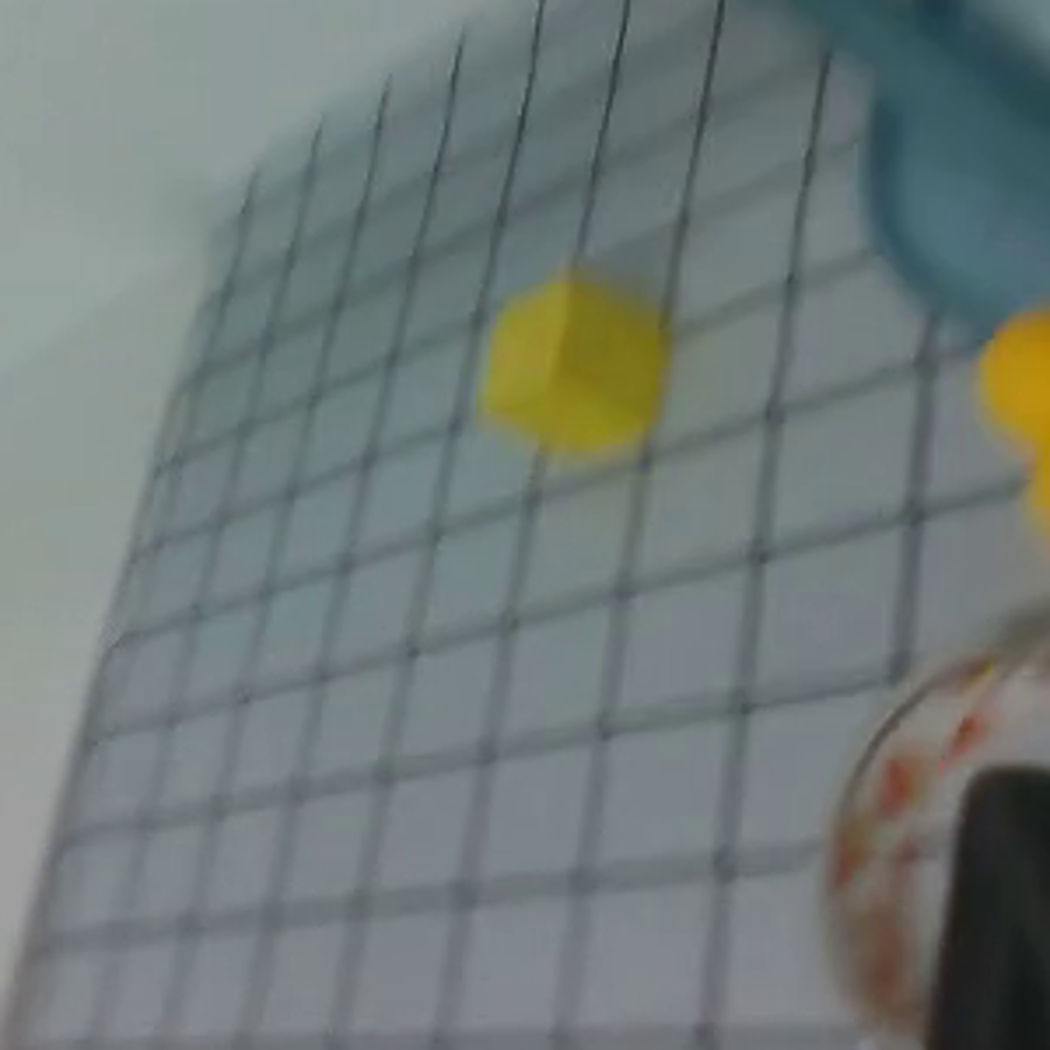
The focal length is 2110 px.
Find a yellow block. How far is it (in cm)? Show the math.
Location: (582, 348)
Opposite edges: (488, 351), (660, 382)
Size in pixels = √((660 - 488)² + (382 - 351)²) = 175 px
Actual size ≈ 4.7 cm
Depth = focal length · actual size / size in pixels = 2110 · 4.7 / 175 = 56.7 cm
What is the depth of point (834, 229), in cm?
51.6
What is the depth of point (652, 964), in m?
0.46
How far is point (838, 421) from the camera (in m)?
0.48
